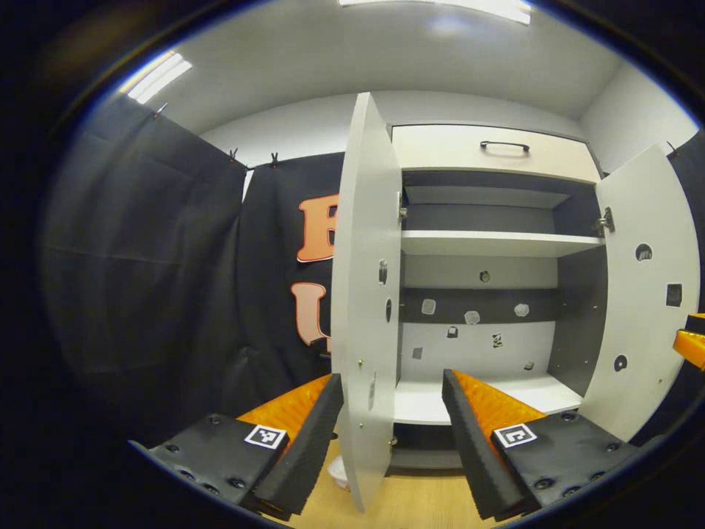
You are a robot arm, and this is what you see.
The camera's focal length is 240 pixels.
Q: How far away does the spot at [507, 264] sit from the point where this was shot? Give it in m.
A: roughly 0.566 metres
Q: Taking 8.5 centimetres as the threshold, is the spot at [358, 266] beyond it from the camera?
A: yes
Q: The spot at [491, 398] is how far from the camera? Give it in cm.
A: roughly 8.5 centimetres
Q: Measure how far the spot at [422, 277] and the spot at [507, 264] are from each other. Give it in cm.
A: roughly 25.9 centimetres
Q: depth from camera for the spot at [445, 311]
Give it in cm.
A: roughly 62.7 centimetres
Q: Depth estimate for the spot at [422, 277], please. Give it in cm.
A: roughly 65.0 centimetres
